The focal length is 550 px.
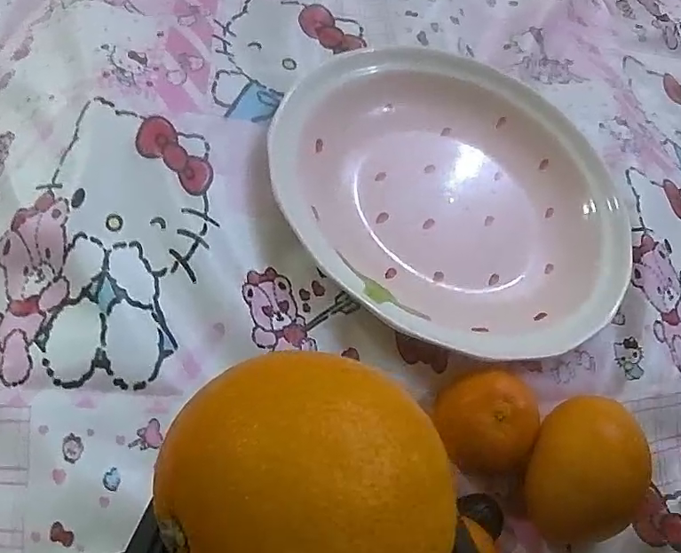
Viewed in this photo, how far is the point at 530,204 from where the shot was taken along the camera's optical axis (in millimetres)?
306

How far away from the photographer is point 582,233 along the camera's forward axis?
29.3 centimetres

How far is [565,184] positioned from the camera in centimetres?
30.9

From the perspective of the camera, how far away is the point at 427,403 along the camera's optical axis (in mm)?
229

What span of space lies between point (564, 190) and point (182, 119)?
0.22 meters

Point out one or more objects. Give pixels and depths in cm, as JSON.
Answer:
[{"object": "patterned pink cloth", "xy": [86, 98], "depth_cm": 23.7}]

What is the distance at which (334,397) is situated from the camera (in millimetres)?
88

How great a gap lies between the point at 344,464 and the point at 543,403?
0.19 metres

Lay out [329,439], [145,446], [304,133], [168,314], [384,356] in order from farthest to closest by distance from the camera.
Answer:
[304,133]
[384,356]
[168,314]
[145,446]
[329,439]

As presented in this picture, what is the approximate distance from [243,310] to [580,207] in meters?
0.21

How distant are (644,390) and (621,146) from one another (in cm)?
17.8

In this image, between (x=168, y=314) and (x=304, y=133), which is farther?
(x=304, y=133)

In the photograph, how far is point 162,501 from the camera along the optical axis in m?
0.08

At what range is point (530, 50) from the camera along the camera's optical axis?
0.37 meters

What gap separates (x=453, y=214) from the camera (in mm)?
290

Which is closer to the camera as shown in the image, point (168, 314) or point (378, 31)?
point (168, 314)

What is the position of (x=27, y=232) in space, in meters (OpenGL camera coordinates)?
(-0.131, 0.024, -0.205)

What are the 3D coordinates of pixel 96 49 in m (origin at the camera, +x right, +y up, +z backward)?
(-0.125, 0.127, -0.255)
